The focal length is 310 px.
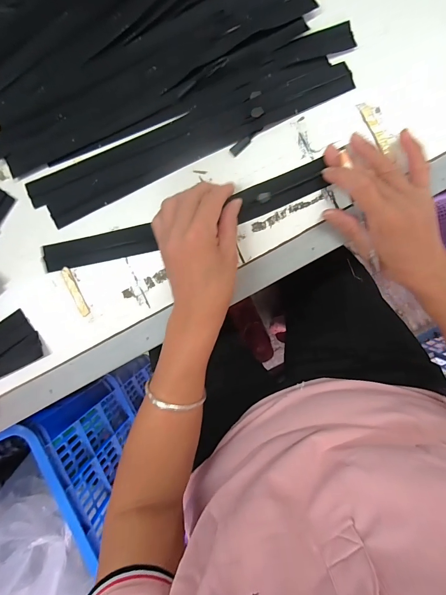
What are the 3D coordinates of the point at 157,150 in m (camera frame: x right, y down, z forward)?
(-0.071, -0.162, 0.337)

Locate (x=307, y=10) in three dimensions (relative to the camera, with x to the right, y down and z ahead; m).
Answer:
(0.088, -0.298, 0.309)

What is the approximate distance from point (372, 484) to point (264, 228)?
0.244 metres

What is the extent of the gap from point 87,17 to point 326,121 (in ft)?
0.887

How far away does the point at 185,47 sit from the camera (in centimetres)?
32.2

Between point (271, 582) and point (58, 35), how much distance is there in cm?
51.3

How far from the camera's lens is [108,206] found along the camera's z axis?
1.127ft

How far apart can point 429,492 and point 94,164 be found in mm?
420

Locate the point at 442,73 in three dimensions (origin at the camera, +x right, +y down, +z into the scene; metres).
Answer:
(0.227, -0.231, 0.308)

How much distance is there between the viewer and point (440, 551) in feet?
0.635

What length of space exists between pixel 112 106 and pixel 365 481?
16.91 inches

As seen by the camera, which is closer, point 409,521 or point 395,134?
point 409,521

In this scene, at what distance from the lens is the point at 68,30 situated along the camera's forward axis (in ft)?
1.035

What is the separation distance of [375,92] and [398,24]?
0.231 ft

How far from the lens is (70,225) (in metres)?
0.352

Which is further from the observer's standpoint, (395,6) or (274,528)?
(395,6)

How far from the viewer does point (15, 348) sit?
35.8 cm

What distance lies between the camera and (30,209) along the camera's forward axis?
0.350 m

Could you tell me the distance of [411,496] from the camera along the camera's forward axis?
0.225 m

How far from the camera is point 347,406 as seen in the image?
1.146 feet

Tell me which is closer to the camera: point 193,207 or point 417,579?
point 417,579

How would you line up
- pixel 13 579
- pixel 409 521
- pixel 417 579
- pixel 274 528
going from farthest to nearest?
pixel 13 579 → pixel 274 528 → pixel 409 521 → pixel 417 579

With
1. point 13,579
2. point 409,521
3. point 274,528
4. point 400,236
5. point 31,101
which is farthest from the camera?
point 13,579
